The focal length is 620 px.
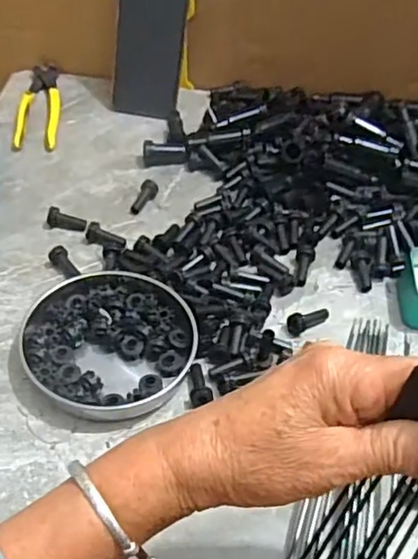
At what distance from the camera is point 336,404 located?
25.1 centimetres

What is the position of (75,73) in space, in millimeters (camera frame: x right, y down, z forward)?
(-178, -264, 864)

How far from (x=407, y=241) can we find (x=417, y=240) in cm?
1.1

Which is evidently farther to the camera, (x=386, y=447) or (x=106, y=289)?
(x=106, y=289)

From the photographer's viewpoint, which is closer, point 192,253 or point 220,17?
point 192,253

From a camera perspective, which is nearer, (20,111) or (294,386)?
(294,386)

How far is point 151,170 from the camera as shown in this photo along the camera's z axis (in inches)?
27.78

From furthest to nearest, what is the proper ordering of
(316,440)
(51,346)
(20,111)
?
(20,111) > (51,346) > (316,440)

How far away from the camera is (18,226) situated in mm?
623

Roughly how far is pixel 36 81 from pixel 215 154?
10.71 inches

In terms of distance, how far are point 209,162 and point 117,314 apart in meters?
0.242

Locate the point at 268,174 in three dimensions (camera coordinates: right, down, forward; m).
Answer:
(0.060, -0.105, 0.690)

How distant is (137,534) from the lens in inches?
9.86

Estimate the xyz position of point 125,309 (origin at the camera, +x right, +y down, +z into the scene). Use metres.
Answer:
(-0.072, 0.027, 0.528)

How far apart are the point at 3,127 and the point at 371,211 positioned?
0.419 metres

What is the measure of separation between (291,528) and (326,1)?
591 millimetres

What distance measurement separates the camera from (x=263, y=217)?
2.091ft

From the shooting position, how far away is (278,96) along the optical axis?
0.789 metres

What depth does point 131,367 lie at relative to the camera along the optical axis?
52.0 cm

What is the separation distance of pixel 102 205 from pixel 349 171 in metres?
0.259

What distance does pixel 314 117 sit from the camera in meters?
0.760

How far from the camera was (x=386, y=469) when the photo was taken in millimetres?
251

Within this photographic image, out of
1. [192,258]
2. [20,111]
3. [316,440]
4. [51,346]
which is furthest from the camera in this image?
[20,111]
